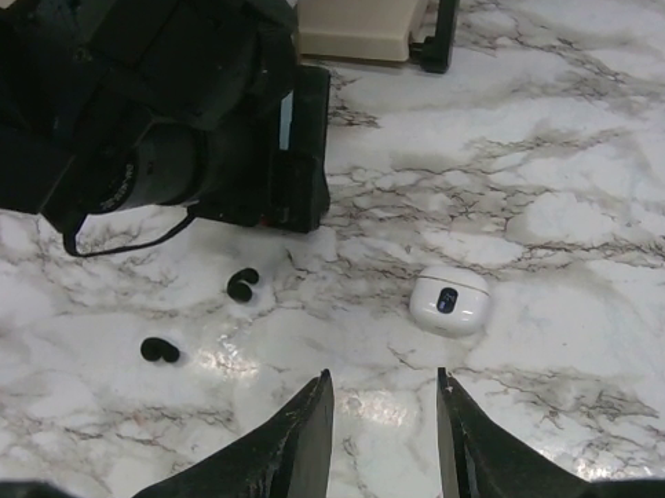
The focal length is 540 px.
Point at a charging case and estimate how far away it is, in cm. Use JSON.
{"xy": [449, 304], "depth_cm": 36.6}
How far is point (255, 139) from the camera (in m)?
0.32
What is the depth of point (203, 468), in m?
0.09
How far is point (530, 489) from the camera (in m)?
0.07
